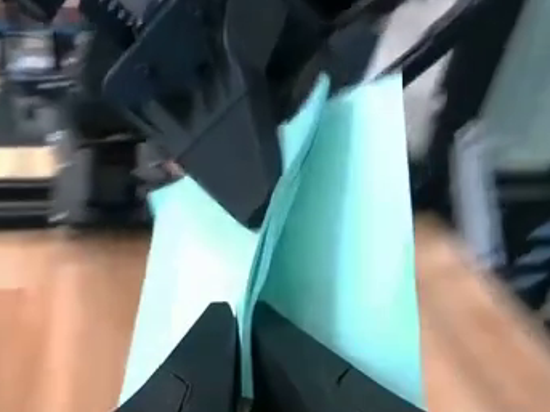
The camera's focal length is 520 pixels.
Measure how far point (303,79) and point (18,281) are from each other.
Options: 6.4 cm | 36.5 cm | 11.4 cm | 20.4 cm

36.5 cm

So how far away from us is point (84,278) in this picture?
Options: 64.1 cm | 128.3 cm | 90.7 cm | 45.3 cm

45.3 cm

Measure point (20,68) to point (116,230), straight line.
Options: 220.6 cm | 396.6 cm

220.6 cm

Which object lies further away from the lens, point (222,385) or point (125,281)?
Options: point (125,281) | point (222,385)

point (125,281)

Next: point (20,68) or point (303,79), which is closer to the camera?
Options: point (303,79) | point (20,68)

point (303,79)

What distance separates point (116,230) from the camera?
Options: 20.1 cm | 52.1 cm | 12.5 cm | 32.4 cm

52.1 cm

Please tell me the depth of point (18,281) as seen from the camera.
Options: 43.4 cm | 22.1 cm

43.4 cm

How much is the distance from point (84,278) to point (125,281)?
Options: 6.0 cm | 3.8 cm

3.8 cm

